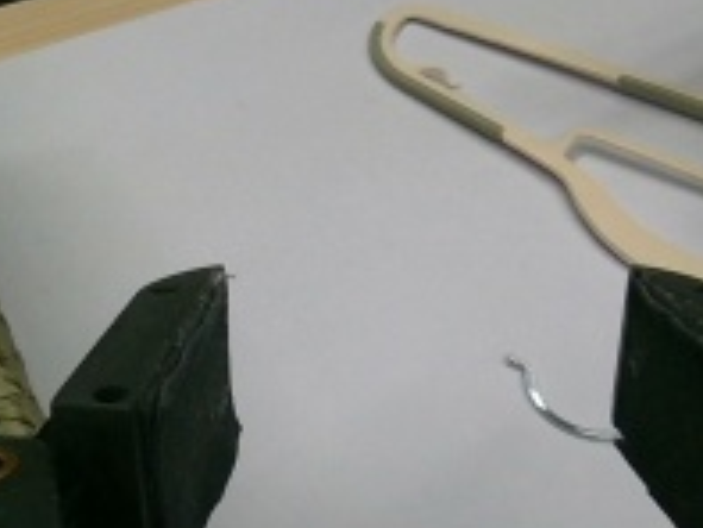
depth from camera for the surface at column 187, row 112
15.2 inches

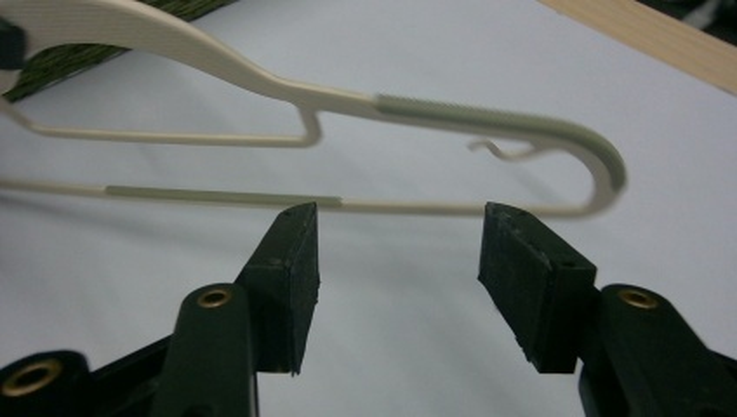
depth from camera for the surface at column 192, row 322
2.4 inches

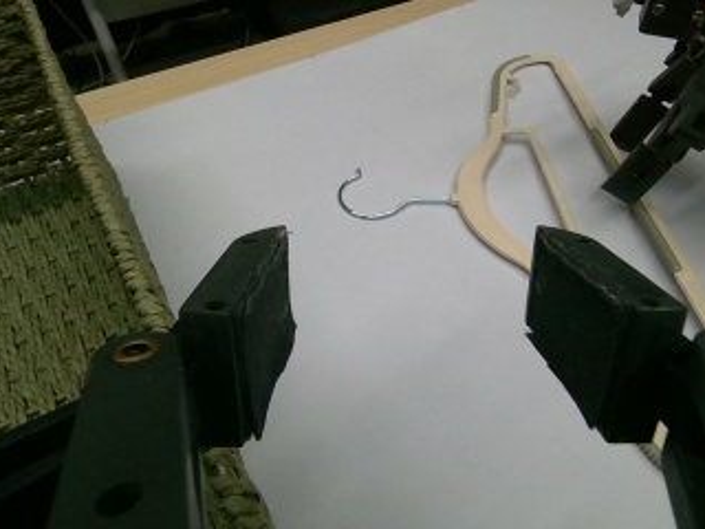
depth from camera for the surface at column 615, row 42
19.5 inches

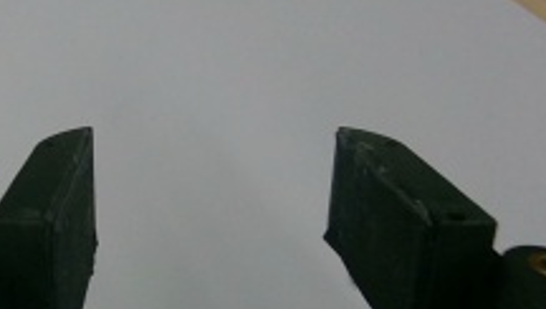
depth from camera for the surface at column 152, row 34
12.1 inches

